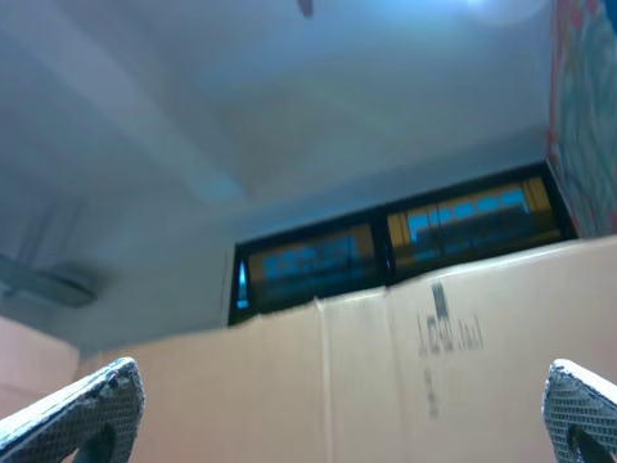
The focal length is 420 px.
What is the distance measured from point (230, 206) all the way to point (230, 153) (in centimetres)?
34.9

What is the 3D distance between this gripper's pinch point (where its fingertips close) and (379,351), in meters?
0.694

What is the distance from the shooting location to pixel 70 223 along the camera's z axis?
2.059 metres

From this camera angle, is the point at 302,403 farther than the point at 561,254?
Yes

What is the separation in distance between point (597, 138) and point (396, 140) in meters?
0.744

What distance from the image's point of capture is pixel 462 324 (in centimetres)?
70.6

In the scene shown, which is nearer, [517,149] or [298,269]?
[517,149]

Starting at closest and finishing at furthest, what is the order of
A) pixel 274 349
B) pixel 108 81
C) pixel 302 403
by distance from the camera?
pixel 302 403, pixel 274 349, pixel 108 81

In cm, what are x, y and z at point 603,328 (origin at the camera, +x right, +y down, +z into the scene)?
(45.3, 14.9, 60.2)

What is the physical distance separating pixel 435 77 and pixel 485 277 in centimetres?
92.2

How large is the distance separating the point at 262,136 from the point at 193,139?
266 millimetres

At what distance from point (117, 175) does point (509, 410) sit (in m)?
1.697

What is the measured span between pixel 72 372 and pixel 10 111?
1.031 metres

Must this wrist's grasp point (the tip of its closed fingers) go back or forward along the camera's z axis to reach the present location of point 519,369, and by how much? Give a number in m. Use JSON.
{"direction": "forward", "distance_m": 0.536}

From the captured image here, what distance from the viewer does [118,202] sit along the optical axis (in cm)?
194.7

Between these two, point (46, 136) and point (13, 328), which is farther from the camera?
point (46, 136)

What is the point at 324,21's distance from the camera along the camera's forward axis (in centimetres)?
123.7

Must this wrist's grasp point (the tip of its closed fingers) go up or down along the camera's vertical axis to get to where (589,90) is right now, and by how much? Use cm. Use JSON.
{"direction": "up", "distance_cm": 41.0}

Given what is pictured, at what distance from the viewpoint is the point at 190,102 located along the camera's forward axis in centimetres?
149.3

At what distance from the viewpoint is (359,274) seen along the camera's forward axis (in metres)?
1.899

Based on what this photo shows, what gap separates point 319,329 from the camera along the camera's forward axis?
82.9 centimetres

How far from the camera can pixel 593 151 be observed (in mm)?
1106

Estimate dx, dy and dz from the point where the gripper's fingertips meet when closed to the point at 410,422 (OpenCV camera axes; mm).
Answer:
(161, 278, 575)

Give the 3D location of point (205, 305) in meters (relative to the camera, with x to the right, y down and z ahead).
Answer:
(-0.517, 0.373, 2.153)

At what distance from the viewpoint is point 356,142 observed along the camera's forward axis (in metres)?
1.670

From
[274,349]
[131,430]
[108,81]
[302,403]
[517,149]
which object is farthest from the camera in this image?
[517,149]

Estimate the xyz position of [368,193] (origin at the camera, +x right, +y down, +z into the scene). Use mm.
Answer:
(283, -177, 1935)
